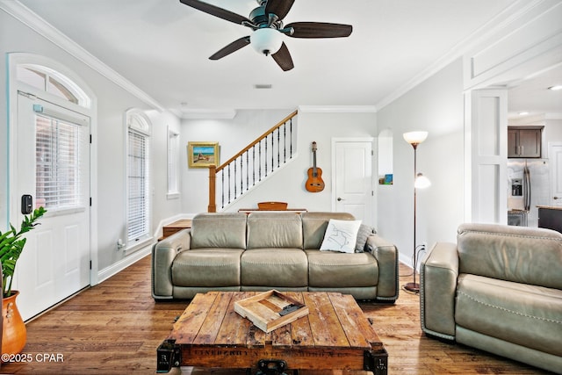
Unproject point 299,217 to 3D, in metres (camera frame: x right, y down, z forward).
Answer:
(0.23, 0.38, 3.64)

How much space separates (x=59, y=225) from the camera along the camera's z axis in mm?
2924

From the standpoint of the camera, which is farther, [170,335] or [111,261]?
[111,261]

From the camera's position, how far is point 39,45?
105 inches

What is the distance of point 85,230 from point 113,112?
1.61 metres

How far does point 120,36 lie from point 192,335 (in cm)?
287

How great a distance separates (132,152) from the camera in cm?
442

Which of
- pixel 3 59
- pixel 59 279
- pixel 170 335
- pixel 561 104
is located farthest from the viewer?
pixel 561 104

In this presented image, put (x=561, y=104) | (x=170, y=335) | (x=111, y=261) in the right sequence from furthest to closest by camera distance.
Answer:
(x=561, y=104) > (x=111, y=261) > (x=170, y=335)

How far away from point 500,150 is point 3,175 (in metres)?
4.50

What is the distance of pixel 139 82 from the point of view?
4.21m

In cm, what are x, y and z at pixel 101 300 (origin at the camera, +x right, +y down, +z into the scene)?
(-189, 119, 301)

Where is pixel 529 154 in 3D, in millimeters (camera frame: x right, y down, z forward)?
(4859, -654, 5594)

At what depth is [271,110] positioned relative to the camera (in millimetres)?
6488

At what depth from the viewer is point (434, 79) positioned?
11.8 feet

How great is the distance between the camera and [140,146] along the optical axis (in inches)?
184

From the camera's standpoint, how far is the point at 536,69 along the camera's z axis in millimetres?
2367

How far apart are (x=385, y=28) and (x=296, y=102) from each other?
8.81 ft

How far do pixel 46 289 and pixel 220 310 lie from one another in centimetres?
206

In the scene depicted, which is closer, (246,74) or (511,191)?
(246,74)

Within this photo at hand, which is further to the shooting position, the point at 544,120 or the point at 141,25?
the point at 544,120

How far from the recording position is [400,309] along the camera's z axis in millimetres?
2795

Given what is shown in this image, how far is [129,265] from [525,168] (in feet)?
24.0
